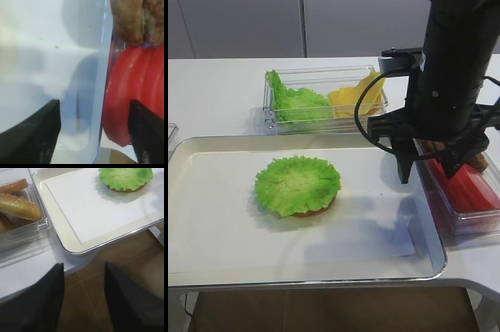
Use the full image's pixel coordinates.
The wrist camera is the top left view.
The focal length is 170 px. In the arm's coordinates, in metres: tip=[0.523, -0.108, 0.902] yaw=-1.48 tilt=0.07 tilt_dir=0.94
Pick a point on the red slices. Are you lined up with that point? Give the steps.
Red slices: pixel (153, 87)
Spot straight below the gripper: (97, 80)
Offset right in the picture ≈ 0.043 m
Offset up in the picture ≈ 0.018 m, after correcting for the viewing angle (in raw pixels, the point is below the landing spot)
Picture right, in the arm's axes = (cos(yaw), sin(yaw)) = (cos(-1.48), sin(-1.48)) = (0.091, -0.996)
Picture up, in the arm's axes = (-sin(yaw), cos(yaw)) = (0.996, 0.091)
Move = offset right × picture right + offset up × picture up = 0.043 × (0.091, -0.996) + 0.018 × (0.996, 0.091) = (0.022, -0.041) m
Goal = tip + move = (0.523, -0.108) + (0.022, -0.041) = (0.545, -0.149) m
Distance to move = √(0.022² + (-0.041)²) = 0.047 m
Lined up (within 0.02 m)? 0.047 ≥ 0.02, so no
